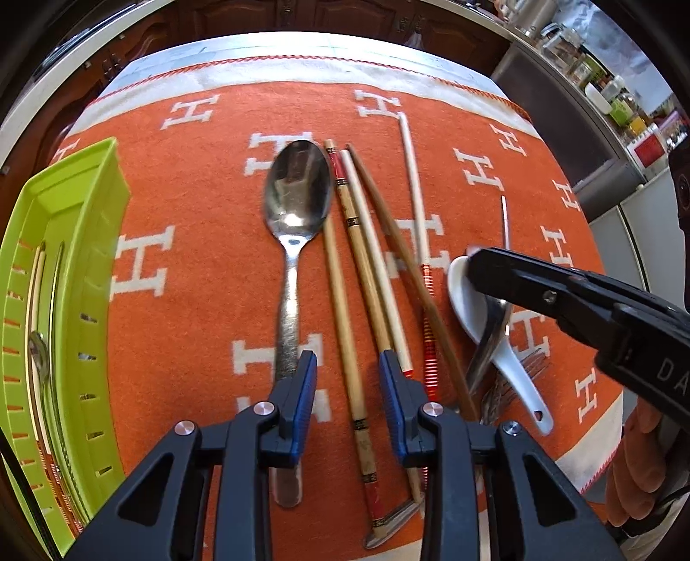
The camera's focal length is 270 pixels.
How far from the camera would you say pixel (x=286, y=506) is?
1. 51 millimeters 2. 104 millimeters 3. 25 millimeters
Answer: 2. 104 millimeters
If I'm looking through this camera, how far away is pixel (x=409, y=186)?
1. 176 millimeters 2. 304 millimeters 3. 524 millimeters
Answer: 1. 176 millimeters
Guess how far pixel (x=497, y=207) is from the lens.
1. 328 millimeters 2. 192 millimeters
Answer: 2. 192 millimeters
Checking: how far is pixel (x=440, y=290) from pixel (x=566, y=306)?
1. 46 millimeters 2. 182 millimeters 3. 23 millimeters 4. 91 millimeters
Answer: 4. 91 millimeters
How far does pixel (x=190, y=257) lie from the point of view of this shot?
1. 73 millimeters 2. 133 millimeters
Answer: 2. 133 millimeters
